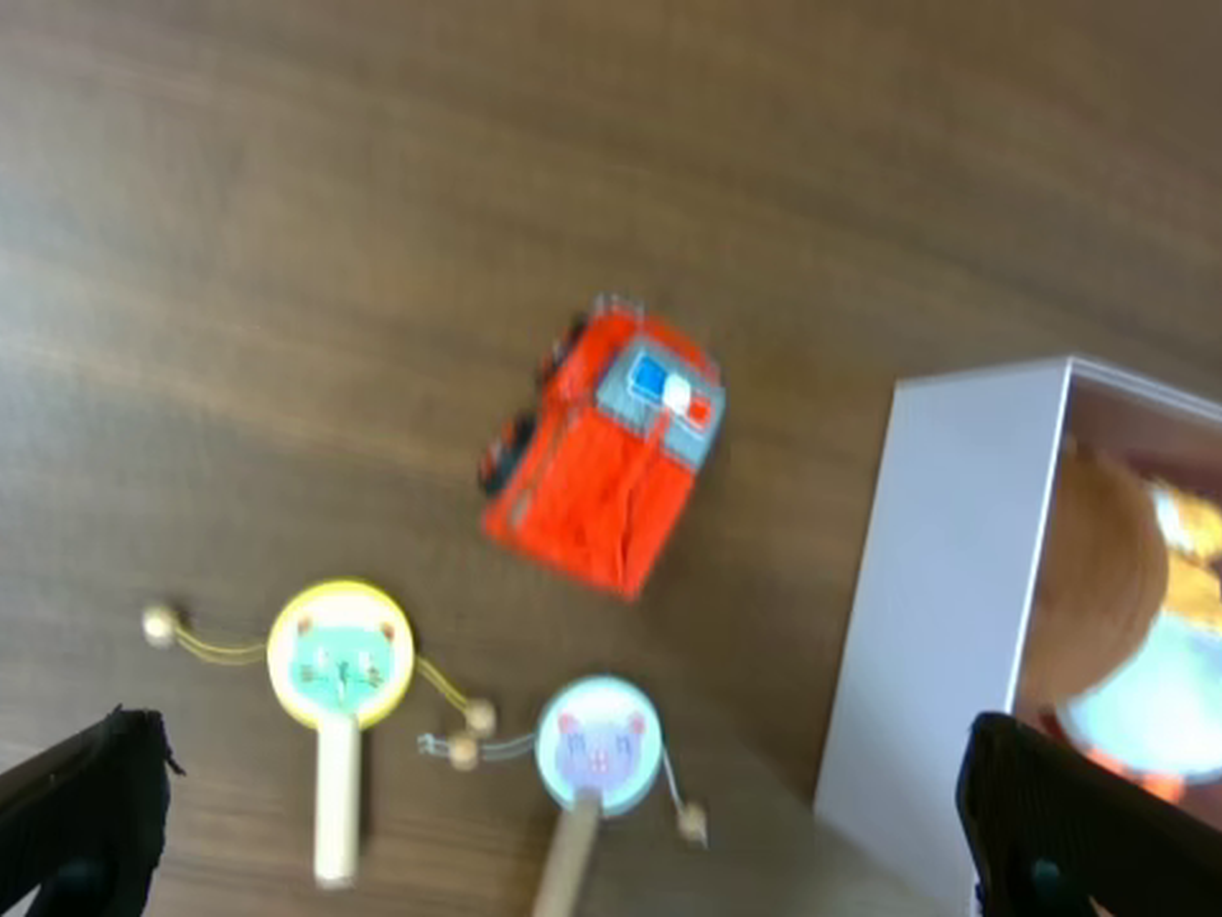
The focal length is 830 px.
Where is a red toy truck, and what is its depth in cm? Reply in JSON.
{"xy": [586, 469], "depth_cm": 25.6}
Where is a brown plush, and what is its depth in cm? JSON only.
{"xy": [1103, 574], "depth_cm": 30.1}
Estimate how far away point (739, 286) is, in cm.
34.7
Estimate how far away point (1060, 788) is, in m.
0.077
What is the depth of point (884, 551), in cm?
34.7
